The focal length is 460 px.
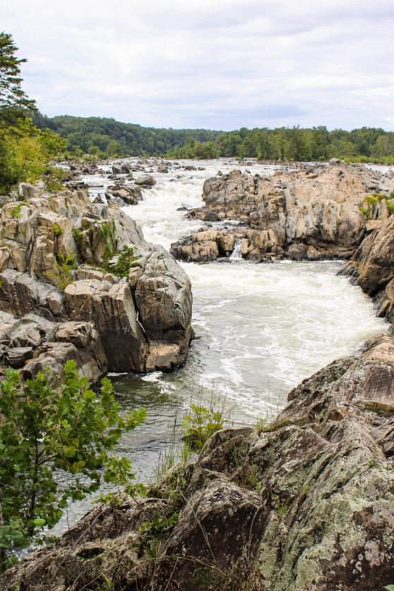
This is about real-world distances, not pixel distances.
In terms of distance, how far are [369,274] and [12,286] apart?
673 inches

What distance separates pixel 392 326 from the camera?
55.9ft

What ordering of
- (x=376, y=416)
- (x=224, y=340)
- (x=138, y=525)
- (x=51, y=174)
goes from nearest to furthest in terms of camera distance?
(x=138, y=525), (x=376, y=416), (x=224, y=340), (x=51, y=174)

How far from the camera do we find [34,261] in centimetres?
1574

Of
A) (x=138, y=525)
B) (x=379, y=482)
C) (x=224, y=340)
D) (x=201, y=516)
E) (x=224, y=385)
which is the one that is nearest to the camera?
(x=379, y=482)

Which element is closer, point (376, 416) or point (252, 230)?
point (376, 416)

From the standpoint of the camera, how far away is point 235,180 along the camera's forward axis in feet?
142

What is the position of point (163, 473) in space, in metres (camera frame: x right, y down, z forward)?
(-0.47, 2.50, 6.39)

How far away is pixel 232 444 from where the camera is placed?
5479 millimetres

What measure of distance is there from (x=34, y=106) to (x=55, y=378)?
91.1ft

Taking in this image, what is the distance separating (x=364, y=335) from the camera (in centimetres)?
1764

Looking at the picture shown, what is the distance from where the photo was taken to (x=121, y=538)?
3893 millimetres

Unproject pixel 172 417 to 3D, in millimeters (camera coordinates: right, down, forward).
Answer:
(-666, 3242, 12131)

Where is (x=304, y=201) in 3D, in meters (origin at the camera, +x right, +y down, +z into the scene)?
(8.41, -7.33, 36.01)

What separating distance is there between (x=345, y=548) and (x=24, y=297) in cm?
1385

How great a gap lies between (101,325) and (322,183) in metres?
30.1

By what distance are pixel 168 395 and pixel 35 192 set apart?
15.3 meters

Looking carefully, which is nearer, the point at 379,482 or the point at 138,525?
the point at 379,482

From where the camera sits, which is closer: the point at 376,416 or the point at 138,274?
the point at 376,416

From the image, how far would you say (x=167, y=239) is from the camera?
32886 millimetres

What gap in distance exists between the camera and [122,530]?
4312 millimetres

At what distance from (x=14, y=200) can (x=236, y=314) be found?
48.3 ft

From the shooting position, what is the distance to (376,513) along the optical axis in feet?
8.90
